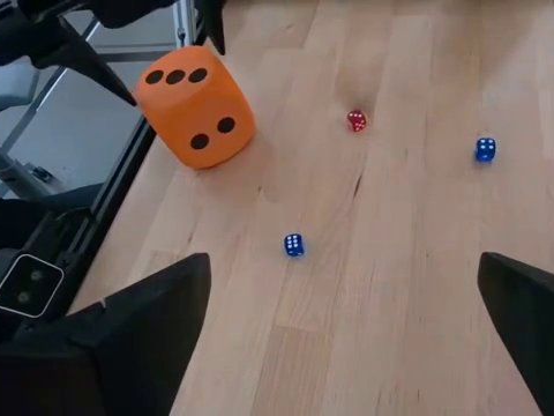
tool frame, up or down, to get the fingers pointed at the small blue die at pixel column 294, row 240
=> Down.
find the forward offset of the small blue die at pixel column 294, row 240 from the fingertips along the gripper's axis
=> Around 0.169 metres.
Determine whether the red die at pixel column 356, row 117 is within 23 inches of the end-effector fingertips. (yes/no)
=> Yes.
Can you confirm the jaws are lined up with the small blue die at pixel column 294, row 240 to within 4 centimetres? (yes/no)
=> No.
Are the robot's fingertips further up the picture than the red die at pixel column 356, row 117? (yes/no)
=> No.
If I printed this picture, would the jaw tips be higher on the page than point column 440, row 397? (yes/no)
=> Yes.
